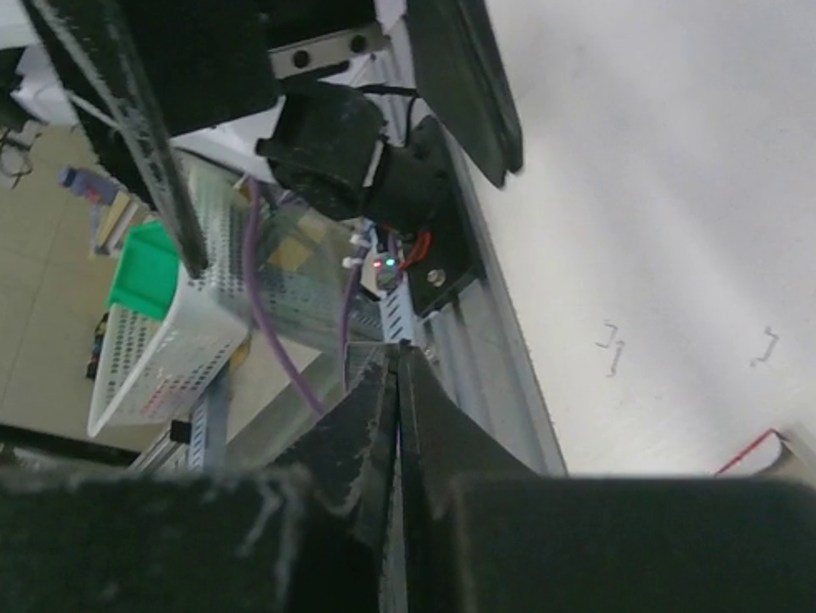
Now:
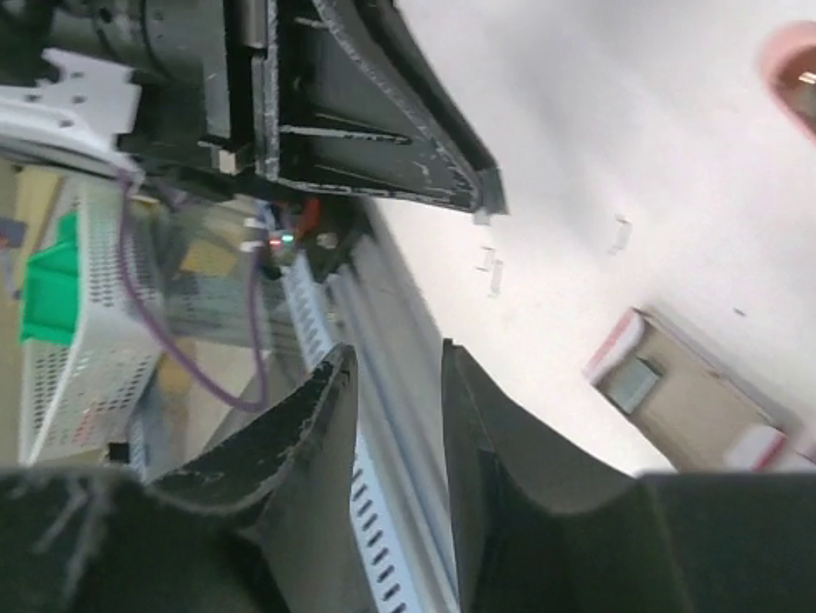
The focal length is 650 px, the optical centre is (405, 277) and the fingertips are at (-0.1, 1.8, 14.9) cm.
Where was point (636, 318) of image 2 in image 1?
[773, 439]
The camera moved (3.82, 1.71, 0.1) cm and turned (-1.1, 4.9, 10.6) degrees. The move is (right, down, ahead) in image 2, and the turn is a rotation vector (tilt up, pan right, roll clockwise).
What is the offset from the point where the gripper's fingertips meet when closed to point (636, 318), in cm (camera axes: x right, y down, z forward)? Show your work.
In image 1: (773, 439)
Lens distortion: small
Corrected for the turn = (773, 439) rotated by (1.1, -4.9, -10.6) degrees = (723, 357)
Parallax in x = 723 - 636 = 87 px
Pixels from centre = 723 - 405 = 318 px
Depth = (focal length × move right - pixels from centre × move ahead) / parallax = (650 × 3.82 - 318 × 0.1) / 87 = (2483 - 31.8) / 87 = 2451.2 / 87 = 28.2 cm
Right of the camera = (x - centre x) × depth / focal length = (636 - 405) × 28.2 / 650 = 10.0 cm
Down from the camera = (y - centre y) × depth / focal length = (318 - 277) × 28.2 / 650 = 1.8 cm
Offset = (right, down, depth) - fingertips = (10.0, 1.8, 28.2) - (-0.1, 1.8, 14.9) = (10.1, 0.0, 13.3) cm
Would the fingertips close on that exact spot? no
